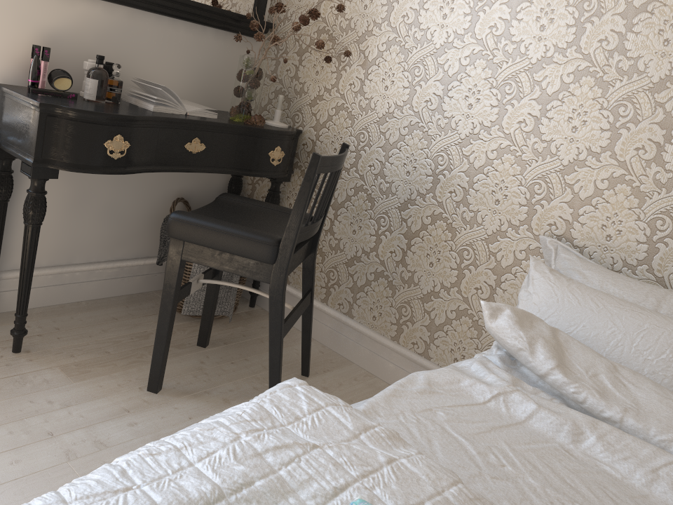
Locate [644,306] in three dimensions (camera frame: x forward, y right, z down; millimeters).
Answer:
(1612, 795, 139)

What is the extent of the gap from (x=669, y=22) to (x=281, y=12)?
1.35 m

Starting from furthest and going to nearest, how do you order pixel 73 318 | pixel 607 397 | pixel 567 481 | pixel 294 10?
pixel 294 10 > pixel 73 318 > pixel 607 397 > pixel 567 481

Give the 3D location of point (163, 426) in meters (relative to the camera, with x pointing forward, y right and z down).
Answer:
(1.85, -0.50, 0.50)

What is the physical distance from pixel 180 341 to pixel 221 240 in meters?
0.71

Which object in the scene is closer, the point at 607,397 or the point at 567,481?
the point at 567,481

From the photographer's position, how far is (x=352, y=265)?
248 cm

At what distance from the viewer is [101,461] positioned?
1.66 meters

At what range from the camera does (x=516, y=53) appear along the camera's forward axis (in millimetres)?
1959

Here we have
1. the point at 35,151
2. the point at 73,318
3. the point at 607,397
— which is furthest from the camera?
the point at 73,318

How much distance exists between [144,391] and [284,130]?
3.56 ft

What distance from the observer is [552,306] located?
162 centimetres

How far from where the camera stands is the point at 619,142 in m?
1.78

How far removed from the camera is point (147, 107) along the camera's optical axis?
2.16m

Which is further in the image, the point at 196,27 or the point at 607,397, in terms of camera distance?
the point at 196,27

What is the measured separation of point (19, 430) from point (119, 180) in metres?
1.06

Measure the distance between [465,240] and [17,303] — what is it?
148 cm

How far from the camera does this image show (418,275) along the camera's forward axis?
2.28 metres

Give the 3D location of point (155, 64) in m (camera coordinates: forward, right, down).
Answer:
(2.38, -0.71, -0.74)

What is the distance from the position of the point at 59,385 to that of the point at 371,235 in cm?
118

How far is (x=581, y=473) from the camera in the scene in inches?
45.6

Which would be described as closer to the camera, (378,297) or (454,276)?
(454,276)

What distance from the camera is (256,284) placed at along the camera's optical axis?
2779 millimetres
